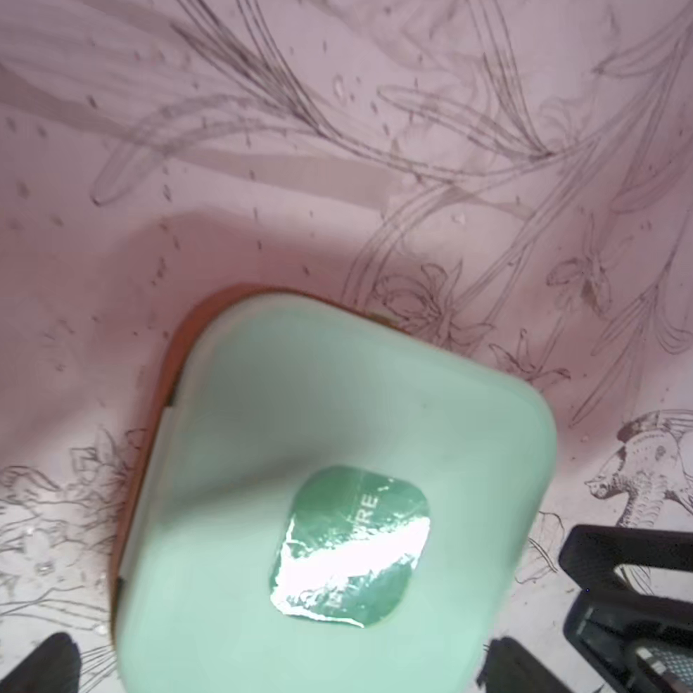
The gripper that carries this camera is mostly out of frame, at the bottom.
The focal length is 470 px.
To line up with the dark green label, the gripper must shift right.
